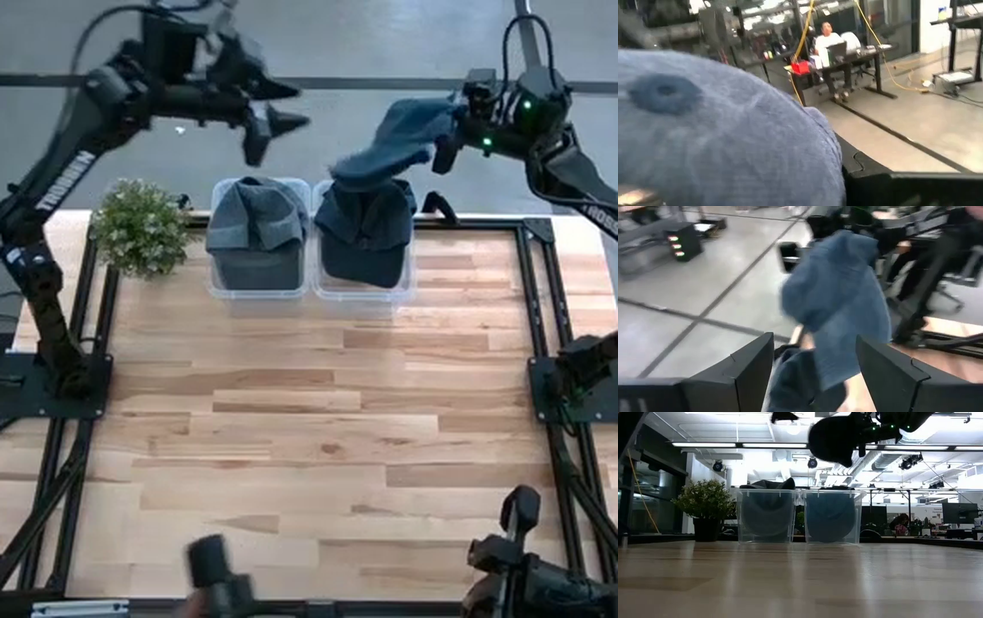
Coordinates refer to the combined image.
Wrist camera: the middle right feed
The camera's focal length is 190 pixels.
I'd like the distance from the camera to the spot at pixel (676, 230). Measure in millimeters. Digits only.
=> 2703
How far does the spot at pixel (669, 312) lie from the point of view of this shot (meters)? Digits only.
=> 2.067
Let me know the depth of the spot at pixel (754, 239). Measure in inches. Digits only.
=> 146.8
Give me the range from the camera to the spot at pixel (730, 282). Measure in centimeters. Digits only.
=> 252.1
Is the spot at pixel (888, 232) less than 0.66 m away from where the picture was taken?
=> Yes.
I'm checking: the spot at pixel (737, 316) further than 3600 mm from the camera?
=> No.
